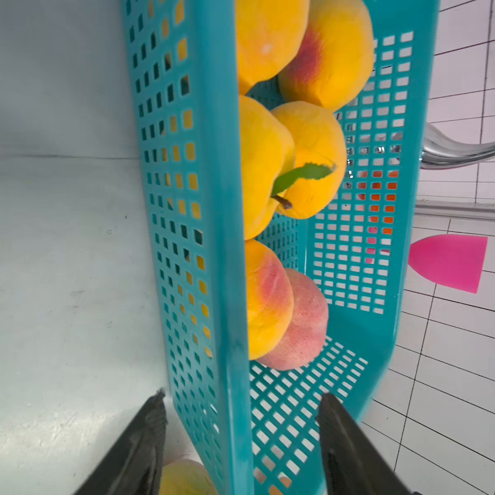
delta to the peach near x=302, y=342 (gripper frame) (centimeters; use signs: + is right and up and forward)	+5.3, -6.9, +9.7
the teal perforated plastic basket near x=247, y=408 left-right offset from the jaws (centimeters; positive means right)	+0.5
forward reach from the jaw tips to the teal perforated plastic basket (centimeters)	0.9
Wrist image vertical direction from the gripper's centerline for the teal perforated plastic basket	down
